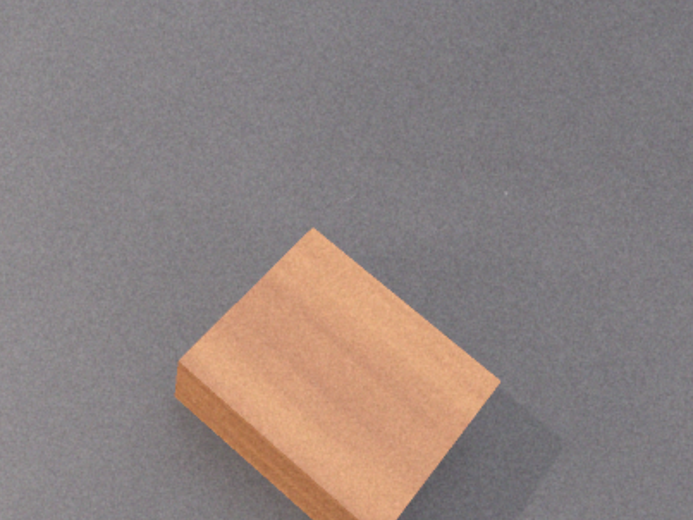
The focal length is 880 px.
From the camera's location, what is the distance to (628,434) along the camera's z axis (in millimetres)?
211

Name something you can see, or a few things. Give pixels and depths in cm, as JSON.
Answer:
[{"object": "block", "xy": [334, 390], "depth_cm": 17.7}]

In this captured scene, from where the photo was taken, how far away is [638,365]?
0.220 metres

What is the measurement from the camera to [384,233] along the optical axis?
0.223m

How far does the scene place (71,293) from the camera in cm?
19.9

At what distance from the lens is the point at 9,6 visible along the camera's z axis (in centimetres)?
23.1

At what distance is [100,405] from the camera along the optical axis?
189mm
